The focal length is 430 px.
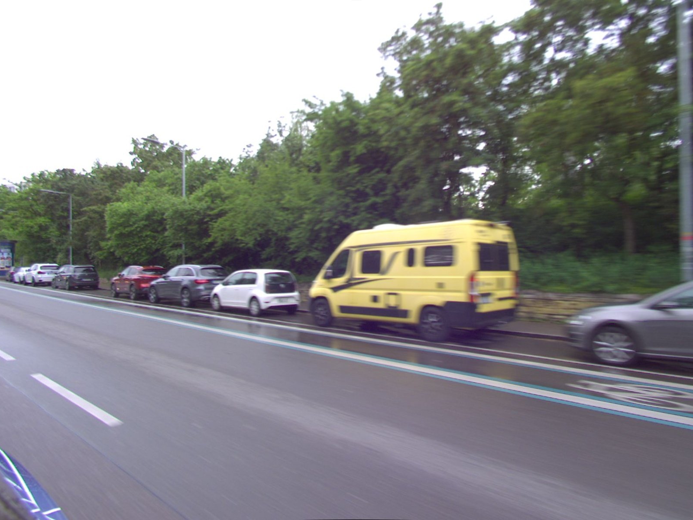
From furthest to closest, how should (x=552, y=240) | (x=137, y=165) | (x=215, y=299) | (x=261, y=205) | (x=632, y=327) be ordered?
1. (x=137, y=165)
2. (x=261, y=205)
3. (x=215, y=299)
4. (x=552, y=240)
5. (x=632, y=327)

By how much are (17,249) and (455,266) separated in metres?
64.3

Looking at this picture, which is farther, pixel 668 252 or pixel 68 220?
pixel 68 220

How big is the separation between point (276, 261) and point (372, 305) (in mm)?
13769

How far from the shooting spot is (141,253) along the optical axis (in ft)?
88.8

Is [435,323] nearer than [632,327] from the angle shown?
No

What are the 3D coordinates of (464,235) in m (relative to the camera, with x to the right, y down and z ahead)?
(2.32, -0.48, 8.44)

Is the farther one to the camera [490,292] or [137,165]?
[137,165]

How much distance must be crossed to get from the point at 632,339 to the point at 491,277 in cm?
276

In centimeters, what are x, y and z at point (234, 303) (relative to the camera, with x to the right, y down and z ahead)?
(-373, 140, 1459)

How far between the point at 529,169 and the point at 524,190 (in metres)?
3.54

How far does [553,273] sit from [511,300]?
3.12m

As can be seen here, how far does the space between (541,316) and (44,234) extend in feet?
180

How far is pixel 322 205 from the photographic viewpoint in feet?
55.2

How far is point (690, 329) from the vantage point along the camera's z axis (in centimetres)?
603

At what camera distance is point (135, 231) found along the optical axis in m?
26.6

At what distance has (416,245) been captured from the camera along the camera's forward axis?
9.23 m

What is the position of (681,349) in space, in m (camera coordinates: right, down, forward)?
(4.82, 1.24, 6.08)

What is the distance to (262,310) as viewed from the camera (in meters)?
13.6

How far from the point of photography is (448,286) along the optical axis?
856 cm

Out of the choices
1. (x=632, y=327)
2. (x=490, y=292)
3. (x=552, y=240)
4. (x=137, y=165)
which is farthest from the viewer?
(x=137, y=165)

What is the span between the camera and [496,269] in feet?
29.3

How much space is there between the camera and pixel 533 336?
9.35 m
